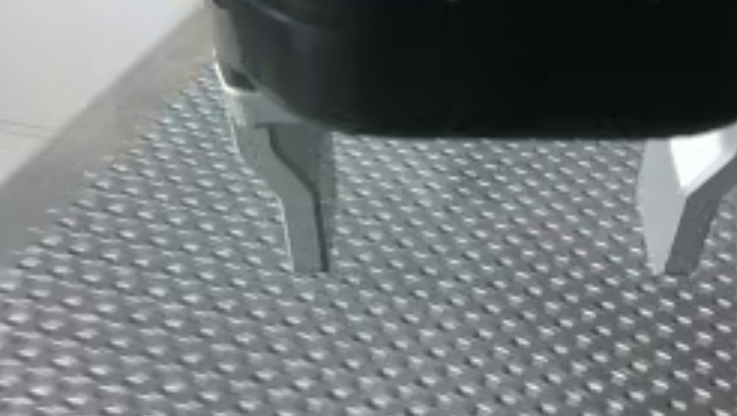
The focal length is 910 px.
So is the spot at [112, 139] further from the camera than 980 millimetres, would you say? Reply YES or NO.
NO
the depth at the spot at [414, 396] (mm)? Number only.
445
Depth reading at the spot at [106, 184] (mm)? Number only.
594
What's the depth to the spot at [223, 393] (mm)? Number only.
452
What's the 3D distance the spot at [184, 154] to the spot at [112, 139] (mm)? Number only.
54
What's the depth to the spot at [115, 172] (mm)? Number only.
604
